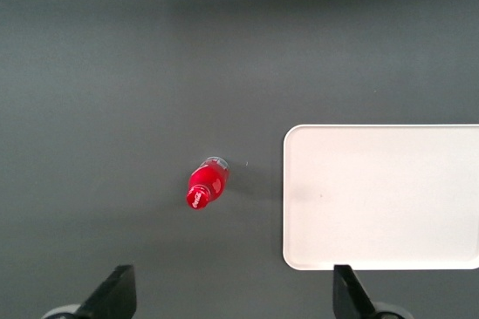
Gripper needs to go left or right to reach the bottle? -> Left
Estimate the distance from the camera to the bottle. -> 460 millimeters
